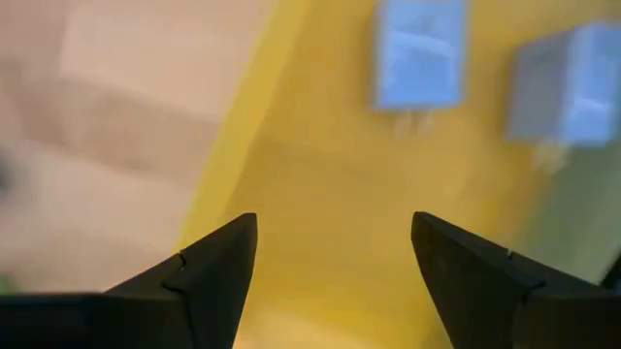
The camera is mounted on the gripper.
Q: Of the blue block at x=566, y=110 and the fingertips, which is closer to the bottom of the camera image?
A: The fingertips.
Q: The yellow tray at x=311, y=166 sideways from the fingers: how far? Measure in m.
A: 0.010 m left.
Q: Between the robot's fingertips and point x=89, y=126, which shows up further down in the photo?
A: The robot's fingertips.
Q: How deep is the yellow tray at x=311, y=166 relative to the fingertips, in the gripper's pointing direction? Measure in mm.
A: About 92 mm.
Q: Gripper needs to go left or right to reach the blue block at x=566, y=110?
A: Right.
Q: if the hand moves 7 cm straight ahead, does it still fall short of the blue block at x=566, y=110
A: Nope.
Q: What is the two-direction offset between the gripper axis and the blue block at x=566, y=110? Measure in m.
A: 0.111 m right; 0.033 m up.
